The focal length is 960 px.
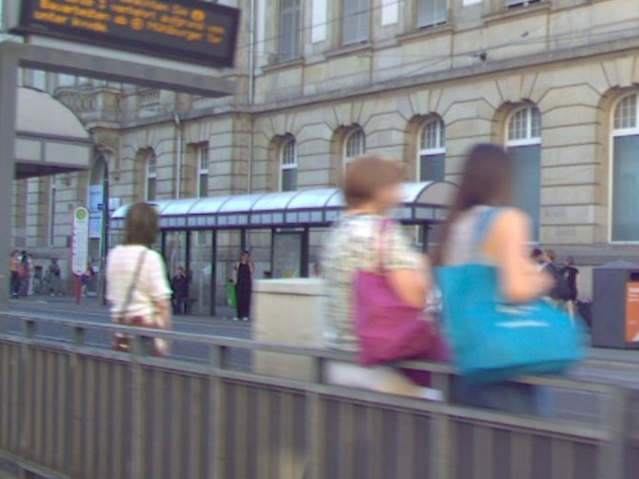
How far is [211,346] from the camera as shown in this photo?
18.0 metres

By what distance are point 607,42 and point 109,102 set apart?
22.5 meters

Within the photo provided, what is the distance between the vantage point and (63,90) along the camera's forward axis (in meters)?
39.2

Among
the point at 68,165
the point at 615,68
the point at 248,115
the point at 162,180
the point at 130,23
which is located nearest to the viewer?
the point at 130,23

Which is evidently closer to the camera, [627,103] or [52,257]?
[627,103]

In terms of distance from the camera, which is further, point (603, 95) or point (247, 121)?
point (247, 121)

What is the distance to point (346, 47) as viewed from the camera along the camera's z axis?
2931 cm

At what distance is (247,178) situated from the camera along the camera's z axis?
32702mm

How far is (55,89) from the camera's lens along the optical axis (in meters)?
44.6

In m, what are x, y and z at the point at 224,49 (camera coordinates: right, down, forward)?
(-0.70, -1.44, 7.78)

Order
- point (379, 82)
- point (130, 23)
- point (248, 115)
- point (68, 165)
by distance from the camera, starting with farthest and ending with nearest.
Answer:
point (248, 115) → point (379, 82) → point (68, 165) → point (130, 23)

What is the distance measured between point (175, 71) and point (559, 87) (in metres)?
16.3

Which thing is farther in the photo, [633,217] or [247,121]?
[247,121]

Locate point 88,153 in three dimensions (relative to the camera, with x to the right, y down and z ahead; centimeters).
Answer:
(-239, -90, 1102)

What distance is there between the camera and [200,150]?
35.2 meters

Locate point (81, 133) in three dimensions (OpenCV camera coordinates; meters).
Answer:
(-2.44, -1.11, 10.96)

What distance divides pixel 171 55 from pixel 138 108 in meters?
30.8

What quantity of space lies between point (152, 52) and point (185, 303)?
64.2ft

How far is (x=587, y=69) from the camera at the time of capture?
2151 cm

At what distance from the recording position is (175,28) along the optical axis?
7584 millimetres

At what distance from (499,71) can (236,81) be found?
657 inches

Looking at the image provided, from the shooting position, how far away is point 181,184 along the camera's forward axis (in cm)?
3511

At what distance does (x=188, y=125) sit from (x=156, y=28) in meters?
27.6
